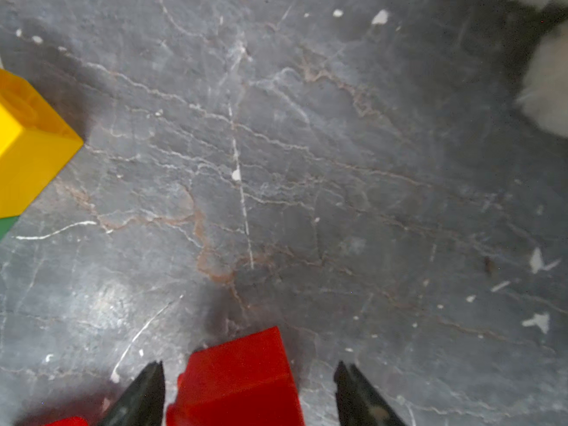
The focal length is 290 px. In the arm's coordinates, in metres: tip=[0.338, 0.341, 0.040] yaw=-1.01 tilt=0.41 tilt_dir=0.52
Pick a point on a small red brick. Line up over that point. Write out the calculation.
Small red brick: at (236, 395)
Where the gripper would land: (256, 376)
Gap right in the picture ≈ -0.007 m
Gap up in the picture ≈ -0.004 m
Picture right, in the arm's axes = (cos(yaw), sin(yaw)) = (cos(-1.01), sin(-1.01)) = (0.532, -0.847)
Picture up, in the arm's axes = (-sin(yaw), cos(yaw)) = (0.847, 0.532)
Move = gap right · picture right + gap up · picture up = -0.007 · (0.532, -0.847) + (-0.004) · (0.847, 0.532) = (-0.007, 0.004) m
Goal = tip + move = (0.338, 0.341) + (-0.007, 0.004) = (0.331, 0.345) m
Distance to move = √((-0.007)² + 0.004²) = 0.008 m
Already lined up (within 0.02 m)? 0.008 < 0.02, so yes
